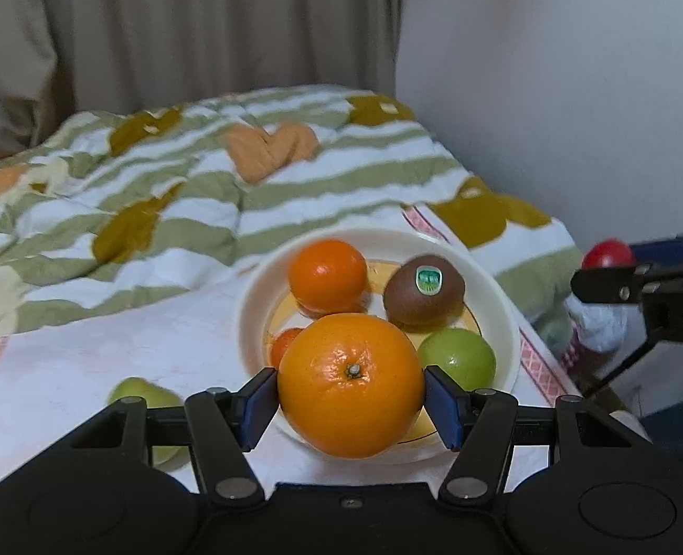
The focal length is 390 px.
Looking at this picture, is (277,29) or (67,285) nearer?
(67,285)

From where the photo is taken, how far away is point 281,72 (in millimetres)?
1234

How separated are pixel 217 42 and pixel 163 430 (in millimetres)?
1309

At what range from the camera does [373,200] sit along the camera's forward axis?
710 millimetres

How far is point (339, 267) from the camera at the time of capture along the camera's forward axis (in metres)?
0.28

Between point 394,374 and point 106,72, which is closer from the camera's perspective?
point 394,374

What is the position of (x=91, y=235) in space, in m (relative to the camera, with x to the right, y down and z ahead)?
(-0.465, -0.080, 0.619)

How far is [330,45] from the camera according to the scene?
48.21 inches

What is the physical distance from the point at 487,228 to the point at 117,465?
0.54 metres

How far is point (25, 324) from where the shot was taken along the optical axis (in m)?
0.49

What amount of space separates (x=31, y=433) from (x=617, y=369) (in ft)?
2.49

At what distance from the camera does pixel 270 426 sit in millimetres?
241

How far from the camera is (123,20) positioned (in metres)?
0.89

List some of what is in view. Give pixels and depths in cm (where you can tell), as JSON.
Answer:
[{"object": "green fruit", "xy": [149, 396]}, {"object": "cream plate", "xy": [501, 299], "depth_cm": 27.8}]

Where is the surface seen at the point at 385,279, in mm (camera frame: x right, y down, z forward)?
(36, 2, 324)

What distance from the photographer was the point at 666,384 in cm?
56.2

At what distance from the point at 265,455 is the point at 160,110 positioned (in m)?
1.17

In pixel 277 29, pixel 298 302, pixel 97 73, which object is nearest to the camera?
pixel 298 302
